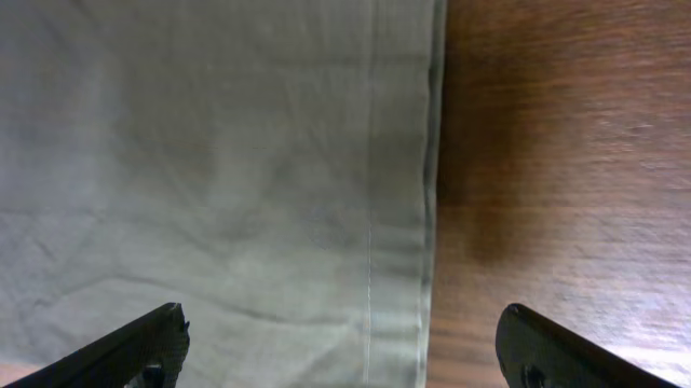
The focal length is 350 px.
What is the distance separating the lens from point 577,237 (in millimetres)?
106

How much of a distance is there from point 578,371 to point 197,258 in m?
0.155

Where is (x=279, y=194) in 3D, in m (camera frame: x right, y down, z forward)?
(-0.026, 0.001, 0.143)

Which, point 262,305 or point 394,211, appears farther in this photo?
point 262,305

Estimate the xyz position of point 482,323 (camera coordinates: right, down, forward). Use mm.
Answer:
(50, 47, 124)

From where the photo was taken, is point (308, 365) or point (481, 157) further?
point (308, 365)

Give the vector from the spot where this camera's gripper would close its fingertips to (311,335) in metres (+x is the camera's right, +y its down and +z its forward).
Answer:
(-0.013, 0.028, 0.059)

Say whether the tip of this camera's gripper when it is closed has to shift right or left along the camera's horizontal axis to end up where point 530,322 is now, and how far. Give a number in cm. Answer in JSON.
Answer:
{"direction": "right", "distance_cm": 4.4}

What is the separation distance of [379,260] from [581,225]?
0.066 meters

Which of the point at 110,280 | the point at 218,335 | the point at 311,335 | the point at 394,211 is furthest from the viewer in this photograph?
the point at 110,280

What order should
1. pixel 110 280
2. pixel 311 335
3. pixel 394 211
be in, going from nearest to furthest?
pixel 394 211 < pixel 311 335 < pixel 110 280

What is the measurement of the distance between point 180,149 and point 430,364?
0.456ft

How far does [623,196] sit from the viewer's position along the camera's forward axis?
9.9 centimetres

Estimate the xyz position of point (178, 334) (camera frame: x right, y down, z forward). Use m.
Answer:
(-0.043, 0.037, 0.091)

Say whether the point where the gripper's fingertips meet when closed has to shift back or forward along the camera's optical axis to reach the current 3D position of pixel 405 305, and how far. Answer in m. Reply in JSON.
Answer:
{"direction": "forward", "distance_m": 0.039}

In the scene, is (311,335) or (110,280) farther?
(110,280)

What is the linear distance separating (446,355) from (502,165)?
75 millimetres

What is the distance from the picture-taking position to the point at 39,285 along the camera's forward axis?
0.755ft

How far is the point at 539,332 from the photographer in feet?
0.250

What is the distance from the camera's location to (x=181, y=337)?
0.094 metres

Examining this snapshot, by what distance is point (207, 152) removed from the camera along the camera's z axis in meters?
0.151

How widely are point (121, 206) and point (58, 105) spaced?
0.203ft

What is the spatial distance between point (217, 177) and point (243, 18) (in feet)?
0.213

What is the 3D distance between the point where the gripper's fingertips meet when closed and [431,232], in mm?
47

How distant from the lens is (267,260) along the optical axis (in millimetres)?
153

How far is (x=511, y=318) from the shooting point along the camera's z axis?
8.9 centimetres

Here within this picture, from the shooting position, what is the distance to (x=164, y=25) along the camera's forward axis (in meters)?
0.144
